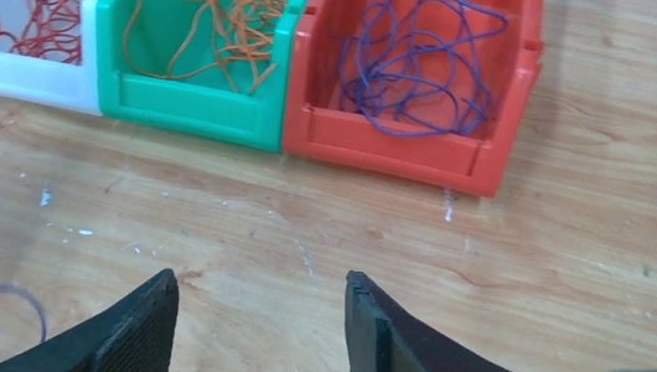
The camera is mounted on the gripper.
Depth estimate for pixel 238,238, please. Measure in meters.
~0.311 m.
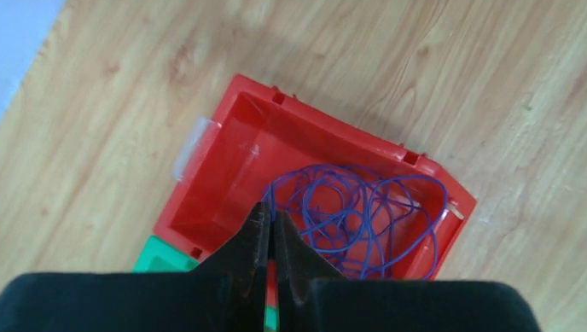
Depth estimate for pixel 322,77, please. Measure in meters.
~0.311 m.
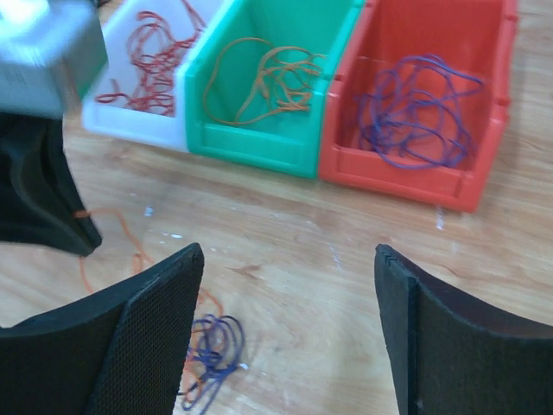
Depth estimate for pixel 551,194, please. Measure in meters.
~0.274 m.
